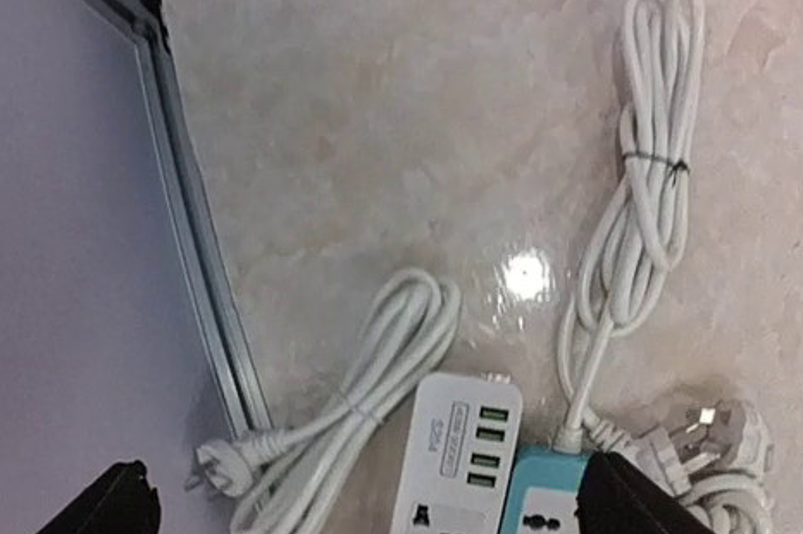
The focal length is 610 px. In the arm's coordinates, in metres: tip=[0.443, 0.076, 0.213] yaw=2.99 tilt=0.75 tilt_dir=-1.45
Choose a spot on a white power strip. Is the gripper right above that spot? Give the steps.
White power strip: at (460, 450)
Going straight down, the gripper lands at: (460, 402)
Gap right in the image ≈ 0.000 m
Gap up in the image ≈ -0.022 m
Image right, in the arm's axes = (cos(yaw), sin(yaw)) = (cos(2.99), sin(2.99)) = (-0.989, 0.151)
Image up, in the arm's axes = (-sin(yaw), cos(yaw)) = (-0.151, -0.989)
Move = gap right × image right + gap up × image up = 0.000 × (-0.989, 0.151) + (-0.022) × (-0.151, -0.989) = (0.003, 0.022) m
Goal = tip + move = (0.443, 0.076) + (0.003, 0.022) = (0.446, 0.098) m
Length of the move = √(0.003² + 0.022²) = 0.022 m
Lined up (within 0.02 m)? 0.022 ≥ 0.02, so no
